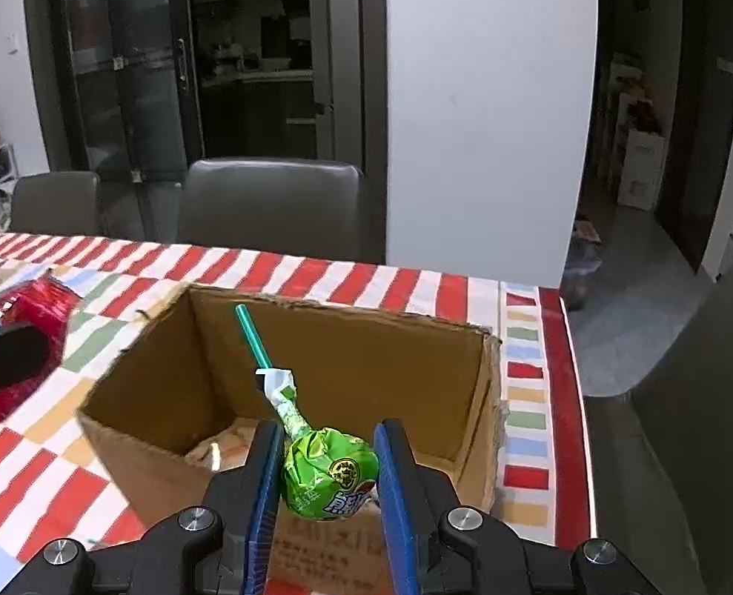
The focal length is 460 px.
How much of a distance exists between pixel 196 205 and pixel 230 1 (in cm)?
335.0

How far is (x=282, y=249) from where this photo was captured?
2.591ft

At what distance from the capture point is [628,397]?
73.1 centimetres

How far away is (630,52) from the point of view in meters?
3.007

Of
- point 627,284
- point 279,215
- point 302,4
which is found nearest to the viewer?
point 279,215

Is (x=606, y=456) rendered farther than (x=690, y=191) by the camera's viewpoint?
No

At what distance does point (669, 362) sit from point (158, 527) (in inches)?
30.78

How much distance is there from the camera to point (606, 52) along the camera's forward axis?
124.37 inches

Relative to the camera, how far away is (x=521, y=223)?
134.3cm

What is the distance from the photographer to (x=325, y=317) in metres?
0.312

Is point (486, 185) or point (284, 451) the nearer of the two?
point (284, 451)

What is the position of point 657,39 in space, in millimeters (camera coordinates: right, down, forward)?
(2265, -1963, 2560)

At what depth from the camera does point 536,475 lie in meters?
0.358

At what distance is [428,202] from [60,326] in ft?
4.349

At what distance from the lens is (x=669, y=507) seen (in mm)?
549

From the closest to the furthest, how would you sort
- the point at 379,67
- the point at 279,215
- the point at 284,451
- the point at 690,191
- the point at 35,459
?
the point at 284,451 < the point at 35,459 < the point at 279,215 < the point at 379,67 < the point at 690,191

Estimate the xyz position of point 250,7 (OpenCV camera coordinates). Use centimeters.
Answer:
(-90.7, -241.0, 314.5)

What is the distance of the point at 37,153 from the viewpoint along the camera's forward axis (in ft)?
5.379

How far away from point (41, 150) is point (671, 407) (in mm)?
2377

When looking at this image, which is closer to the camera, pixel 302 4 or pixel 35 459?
pixel 35 459

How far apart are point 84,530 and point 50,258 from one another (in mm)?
616

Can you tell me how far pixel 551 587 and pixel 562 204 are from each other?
4.505ft

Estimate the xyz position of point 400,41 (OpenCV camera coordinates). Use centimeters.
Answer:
(10.7, -71.3, 113.5)
